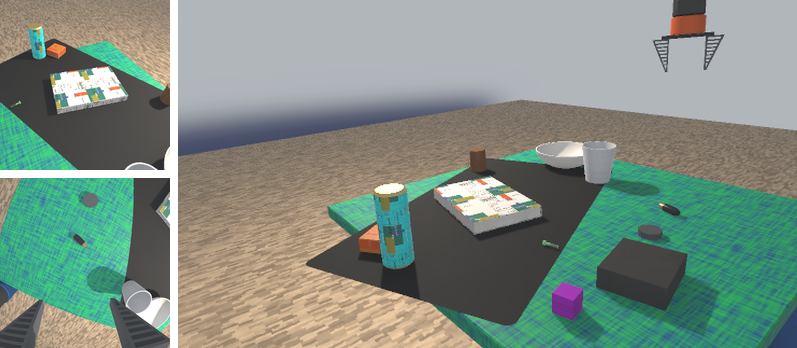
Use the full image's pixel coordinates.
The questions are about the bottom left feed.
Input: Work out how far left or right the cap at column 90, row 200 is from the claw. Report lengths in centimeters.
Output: right: 4.1
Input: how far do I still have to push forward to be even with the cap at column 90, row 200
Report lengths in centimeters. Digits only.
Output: 27.5
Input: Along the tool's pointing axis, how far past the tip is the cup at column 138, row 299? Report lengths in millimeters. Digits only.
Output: 228
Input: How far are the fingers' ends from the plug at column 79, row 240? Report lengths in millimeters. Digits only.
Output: 267
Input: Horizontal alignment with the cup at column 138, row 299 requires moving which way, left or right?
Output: right
